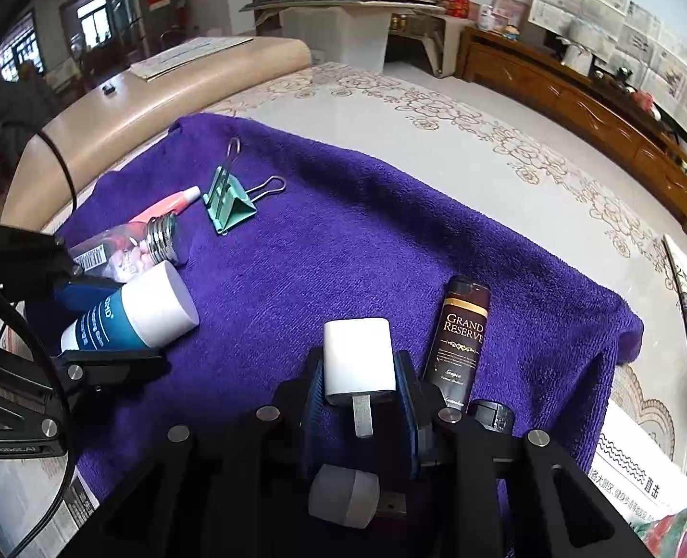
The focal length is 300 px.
* **range to the spot at [480, 445]:** 6.0 centimetres
* **depth reading for the spot at [550, 349]:** 11.5 centimetres
* **point-to-point distance the spot at [480, 445]–the spot at [410, 222]:** 11.9 centimetres
* **the spot at [546, 350] z distance from camera:** 11.6 centimetres
